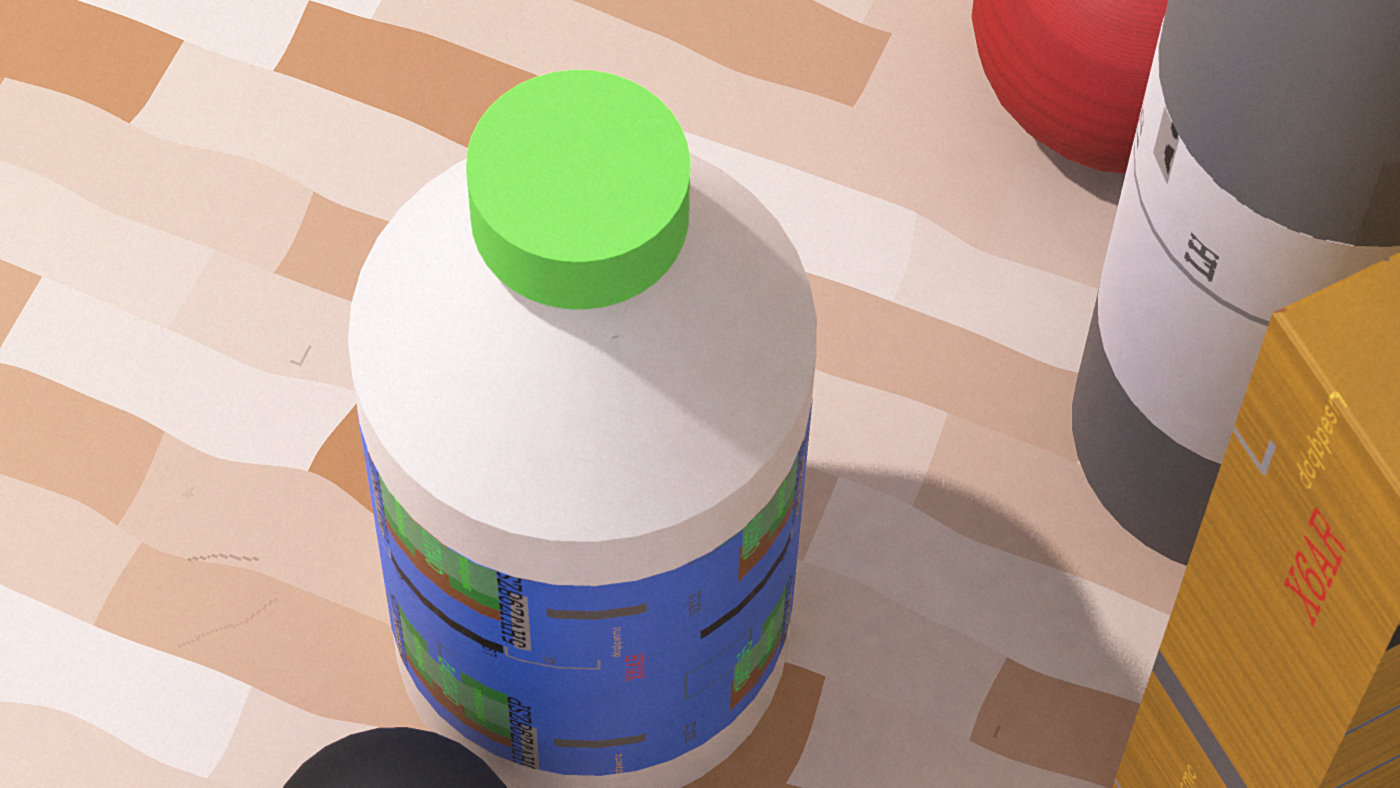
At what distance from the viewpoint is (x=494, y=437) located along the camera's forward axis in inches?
18.80

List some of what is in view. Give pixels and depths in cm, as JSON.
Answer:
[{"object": "bottle", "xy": [586, 441], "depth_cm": 47.5}]

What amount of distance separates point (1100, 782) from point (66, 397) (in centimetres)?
19.4

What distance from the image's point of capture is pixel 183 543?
597 mm

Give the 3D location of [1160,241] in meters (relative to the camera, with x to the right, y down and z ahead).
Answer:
(0.071, -0.023, 0.527)

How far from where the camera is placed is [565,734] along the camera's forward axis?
54.7 cm

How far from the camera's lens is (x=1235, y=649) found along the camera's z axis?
0.48 metres

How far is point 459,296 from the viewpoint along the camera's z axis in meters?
0.47

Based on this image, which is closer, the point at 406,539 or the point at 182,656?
the point at 406,539

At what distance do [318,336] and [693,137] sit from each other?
80 mm

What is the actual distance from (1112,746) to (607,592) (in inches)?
4.81

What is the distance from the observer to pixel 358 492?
0.60 metres

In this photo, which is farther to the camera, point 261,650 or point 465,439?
point 261,650

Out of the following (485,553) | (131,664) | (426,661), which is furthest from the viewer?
(131,664)

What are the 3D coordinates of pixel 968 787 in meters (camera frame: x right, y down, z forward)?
(0.045, 0.066, 0.578)

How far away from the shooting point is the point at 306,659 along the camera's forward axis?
0.59 m

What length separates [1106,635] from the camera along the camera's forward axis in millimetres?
592

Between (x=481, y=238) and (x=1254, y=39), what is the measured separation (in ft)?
0.36
